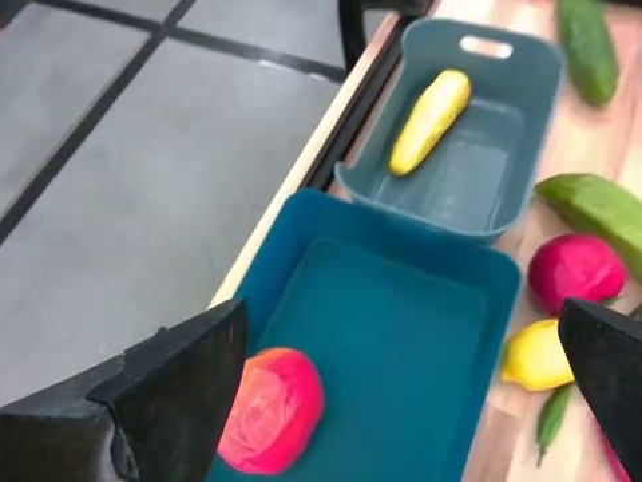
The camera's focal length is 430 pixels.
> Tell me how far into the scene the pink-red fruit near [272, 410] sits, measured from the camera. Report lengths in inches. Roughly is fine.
11
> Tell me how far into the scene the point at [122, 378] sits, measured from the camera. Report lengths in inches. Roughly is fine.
3
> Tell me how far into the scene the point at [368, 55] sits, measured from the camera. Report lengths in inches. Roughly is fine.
19
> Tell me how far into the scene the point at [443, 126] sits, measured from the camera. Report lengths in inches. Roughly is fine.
16
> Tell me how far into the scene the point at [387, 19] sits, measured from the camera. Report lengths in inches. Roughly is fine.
20
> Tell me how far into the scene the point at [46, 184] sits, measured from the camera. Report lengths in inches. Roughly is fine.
63
